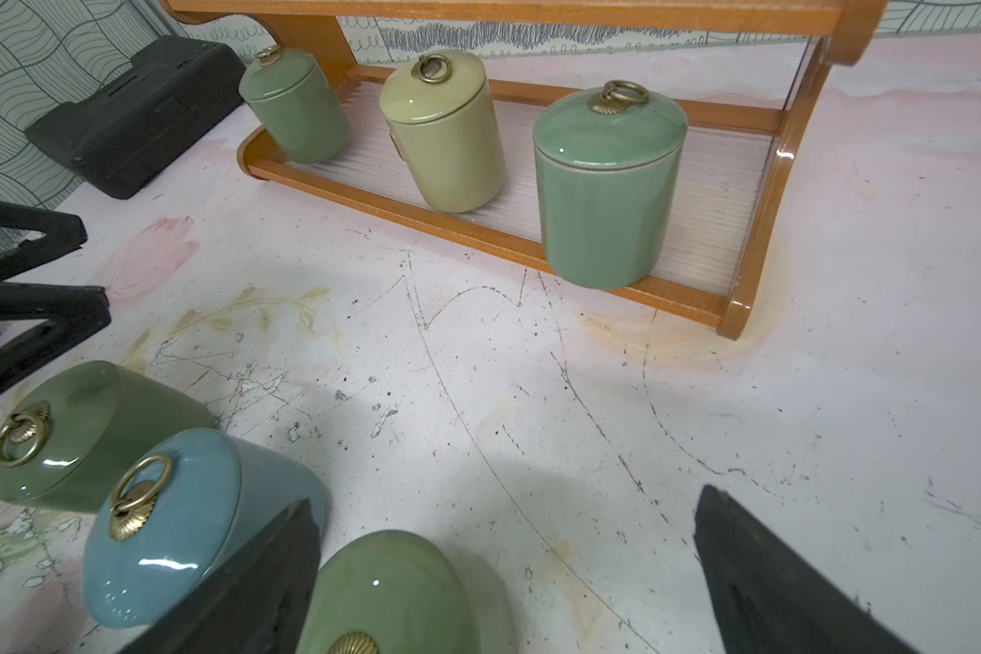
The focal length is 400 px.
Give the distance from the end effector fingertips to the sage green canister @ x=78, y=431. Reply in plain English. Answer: The fingertips are 10.2 in from the sage green canister @ x=78, y=431.
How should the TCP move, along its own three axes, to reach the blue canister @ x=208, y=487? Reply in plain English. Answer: In the end effector's own frame, reaching the blue canister @ x=208, y=487 takes a move of 5.2 in to the left, 2.5 in down and 2.3 in forward.
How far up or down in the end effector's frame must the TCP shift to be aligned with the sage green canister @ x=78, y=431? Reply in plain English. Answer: In the gripper's own frame, the vertical correction needed to align with the sage green canister @ x=78, y=431 is 2.7 in down.
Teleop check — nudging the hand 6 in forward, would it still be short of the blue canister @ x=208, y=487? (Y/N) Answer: N
